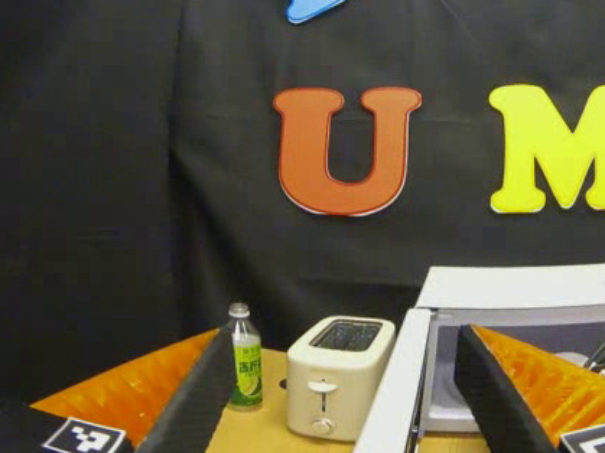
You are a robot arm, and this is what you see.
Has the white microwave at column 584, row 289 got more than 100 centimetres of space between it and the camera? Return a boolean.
false

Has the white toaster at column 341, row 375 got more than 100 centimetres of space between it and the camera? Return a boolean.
false

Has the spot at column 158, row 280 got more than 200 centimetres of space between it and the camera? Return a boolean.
false

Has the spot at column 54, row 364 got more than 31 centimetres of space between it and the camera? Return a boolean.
true

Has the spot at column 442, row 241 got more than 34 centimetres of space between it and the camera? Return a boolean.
true

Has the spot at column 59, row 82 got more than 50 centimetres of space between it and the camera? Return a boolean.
true

